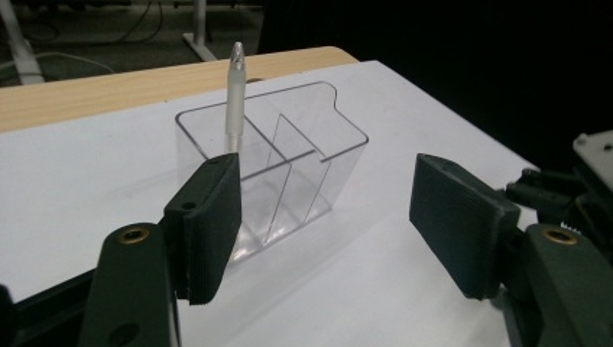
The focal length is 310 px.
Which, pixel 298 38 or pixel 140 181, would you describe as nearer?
pixel 140 181

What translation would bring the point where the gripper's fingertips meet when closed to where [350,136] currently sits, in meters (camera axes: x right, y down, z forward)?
(0.025, -0.031, 0.135)

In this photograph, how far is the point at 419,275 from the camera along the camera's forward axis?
273 millimetres

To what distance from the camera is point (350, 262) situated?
26.3 centimetres

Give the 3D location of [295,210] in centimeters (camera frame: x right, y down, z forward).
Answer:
(-0.9, 2.8, 24.4)

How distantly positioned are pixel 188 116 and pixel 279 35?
1.215 meters

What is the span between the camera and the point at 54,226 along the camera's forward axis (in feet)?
0.721

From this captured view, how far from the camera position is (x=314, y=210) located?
0.897 ft

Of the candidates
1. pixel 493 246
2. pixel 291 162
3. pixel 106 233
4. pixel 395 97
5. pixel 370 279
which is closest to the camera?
pixel 493 246

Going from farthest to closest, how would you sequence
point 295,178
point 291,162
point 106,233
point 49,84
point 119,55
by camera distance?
point 119,55 > point 49,84 > point 106,233 > point 295,178 > point 291,162

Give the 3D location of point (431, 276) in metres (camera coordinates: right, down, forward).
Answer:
(0.110, 0.091, 0.274)

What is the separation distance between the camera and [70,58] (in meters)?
1.384

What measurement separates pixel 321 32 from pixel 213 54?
67.0 centimetres

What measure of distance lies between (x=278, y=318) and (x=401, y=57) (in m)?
0.970

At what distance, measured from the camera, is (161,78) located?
1.330ft

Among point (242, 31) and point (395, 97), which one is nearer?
point (395, 97)

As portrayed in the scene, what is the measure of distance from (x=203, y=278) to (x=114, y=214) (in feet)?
0.665

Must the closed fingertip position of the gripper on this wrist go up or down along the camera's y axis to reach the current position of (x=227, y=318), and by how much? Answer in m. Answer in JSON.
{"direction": "down", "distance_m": 0.094}

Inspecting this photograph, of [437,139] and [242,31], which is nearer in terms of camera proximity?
[437,139]

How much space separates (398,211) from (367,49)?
0.954 m

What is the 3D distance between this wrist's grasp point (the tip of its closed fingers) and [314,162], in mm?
90

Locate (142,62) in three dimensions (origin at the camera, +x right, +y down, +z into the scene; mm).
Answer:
(-789, -534, 1499)

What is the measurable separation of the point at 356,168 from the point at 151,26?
6.146 feet

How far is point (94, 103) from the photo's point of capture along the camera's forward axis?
34.4 cm

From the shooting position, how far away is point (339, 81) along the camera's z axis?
0.475 metres

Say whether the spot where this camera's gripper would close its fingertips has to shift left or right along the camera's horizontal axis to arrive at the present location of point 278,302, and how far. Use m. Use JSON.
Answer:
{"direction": "left", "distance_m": 0.030}

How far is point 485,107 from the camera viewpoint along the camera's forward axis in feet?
2.618
